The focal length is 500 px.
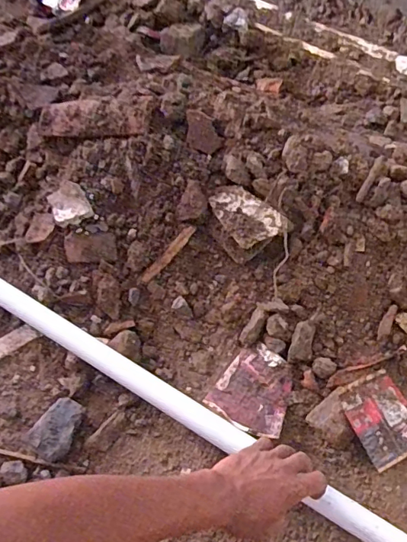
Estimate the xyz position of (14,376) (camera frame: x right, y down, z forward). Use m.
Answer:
(-0.257, 0.146, 0.695)

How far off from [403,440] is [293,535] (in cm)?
17.6

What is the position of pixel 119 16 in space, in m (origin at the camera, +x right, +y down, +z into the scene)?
(-0.175, -0.541, 1.141)

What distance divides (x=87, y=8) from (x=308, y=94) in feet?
1.65

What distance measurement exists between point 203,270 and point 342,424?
0.928ft

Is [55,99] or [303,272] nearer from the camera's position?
[303,272]

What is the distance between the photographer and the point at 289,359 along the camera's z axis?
64.5cm

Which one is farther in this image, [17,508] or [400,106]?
[400,106]

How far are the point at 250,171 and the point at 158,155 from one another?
0.14 m

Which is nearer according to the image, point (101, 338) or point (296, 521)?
point (296, 521)

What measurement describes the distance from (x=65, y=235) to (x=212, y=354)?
270 millimetres

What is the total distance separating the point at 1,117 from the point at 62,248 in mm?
270

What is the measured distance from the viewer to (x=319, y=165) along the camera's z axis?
0.69m

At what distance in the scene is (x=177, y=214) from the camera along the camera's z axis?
71.8 centimetres

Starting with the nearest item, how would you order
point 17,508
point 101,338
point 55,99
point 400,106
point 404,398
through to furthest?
1. point 17,508
2. point 404,398
3. point 101,338
4. point 55,99
5. point 400,106

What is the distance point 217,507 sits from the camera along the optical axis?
0.41 meters

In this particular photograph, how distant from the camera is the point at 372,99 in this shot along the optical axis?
1042 mm

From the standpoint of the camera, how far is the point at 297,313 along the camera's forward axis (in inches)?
25.98

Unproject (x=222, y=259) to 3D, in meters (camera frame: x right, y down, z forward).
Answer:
(0.029, -0.014, 0.706)

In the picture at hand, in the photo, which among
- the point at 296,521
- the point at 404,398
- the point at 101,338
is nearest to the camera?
the point at 296,521

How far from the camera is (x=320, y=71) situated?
1106mm

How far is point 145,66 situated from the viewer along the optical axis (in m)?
0.86

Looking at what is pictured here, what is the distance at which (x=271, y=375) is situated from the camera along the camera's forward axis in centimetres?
64.0
